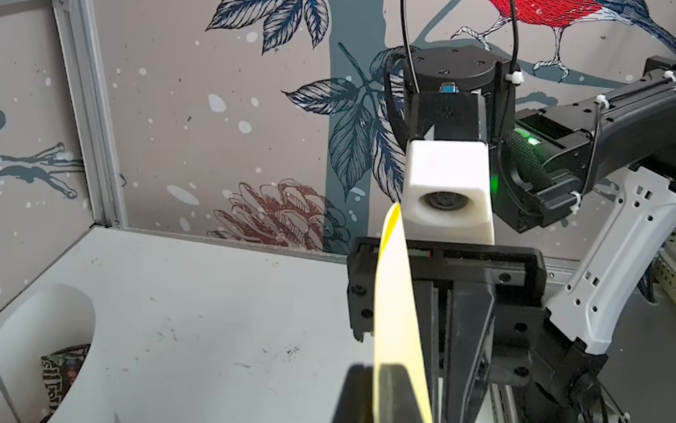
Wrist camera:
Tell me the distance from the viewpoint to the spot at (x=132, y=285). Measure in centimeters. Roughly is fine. Depth: 77 cm.
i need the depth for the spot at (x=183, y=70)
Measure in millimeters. The spot at (x=183, y=70) sits about 769 mm away.
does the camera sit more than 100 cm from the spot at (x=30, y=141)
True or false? false
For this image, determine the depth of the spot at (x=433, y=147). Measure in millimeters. Depth: 186 mm.
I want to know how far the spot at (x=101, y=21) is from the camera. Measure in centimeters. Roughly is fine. 75 cm.
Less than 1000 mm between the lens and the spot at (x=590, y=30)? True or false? true
